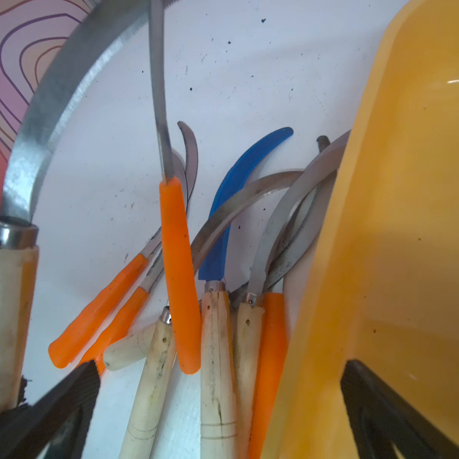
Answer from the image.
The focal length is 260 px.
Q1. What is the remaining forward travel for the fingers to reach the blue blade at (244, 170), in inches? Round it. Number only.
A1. 8

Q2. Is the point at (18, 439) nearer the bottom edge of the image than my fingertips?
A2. yes

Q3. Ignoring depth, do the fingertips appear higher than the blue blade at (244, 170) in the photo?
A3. no

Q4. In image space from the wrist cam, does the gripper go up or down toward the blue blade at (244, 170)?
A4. up

